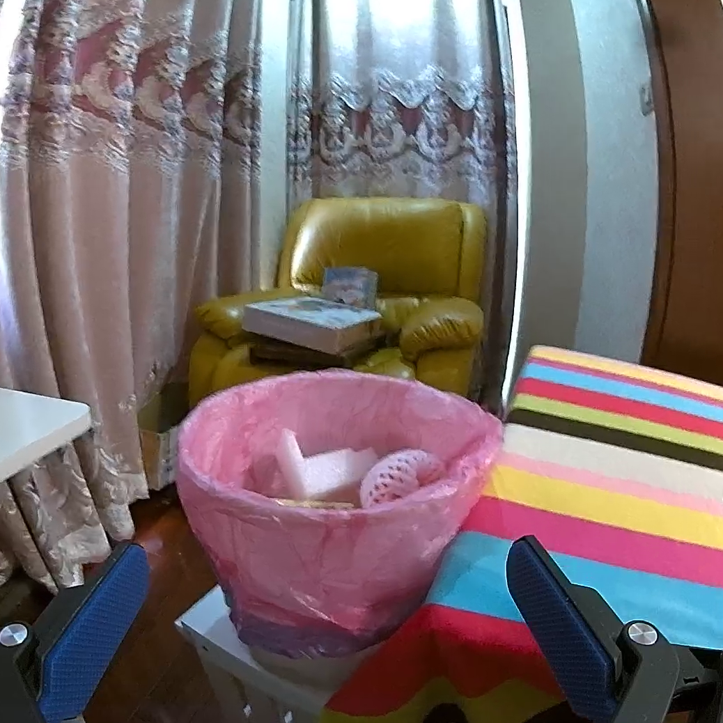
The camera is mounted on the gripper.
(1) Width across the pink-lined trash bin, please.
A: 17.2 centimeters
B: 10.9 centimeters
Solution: A
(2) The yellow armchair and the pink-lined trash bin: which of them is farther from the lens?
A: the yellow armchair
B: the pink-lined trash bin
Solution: A
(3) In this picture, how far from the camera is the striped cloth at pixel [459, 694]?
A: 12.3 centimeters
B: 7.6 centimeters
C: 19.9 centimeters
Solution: C
